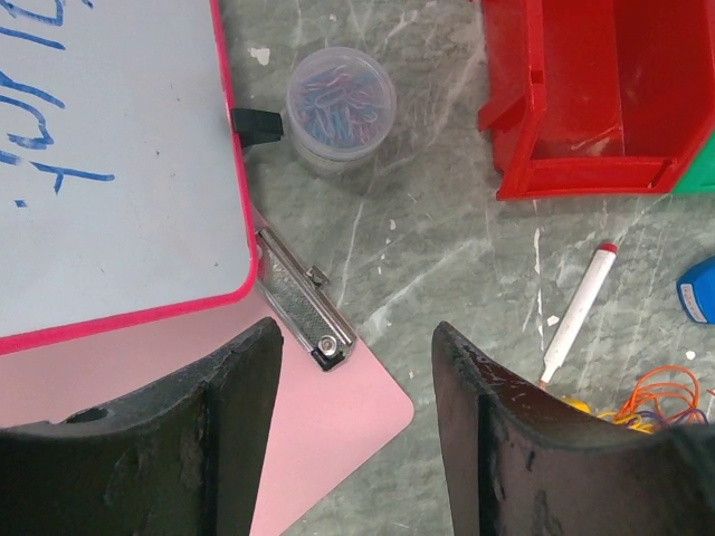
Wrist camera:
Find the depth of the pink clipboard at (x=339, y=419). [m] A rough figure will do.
0.30 m

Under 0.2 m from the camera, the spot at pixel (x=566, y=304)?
No

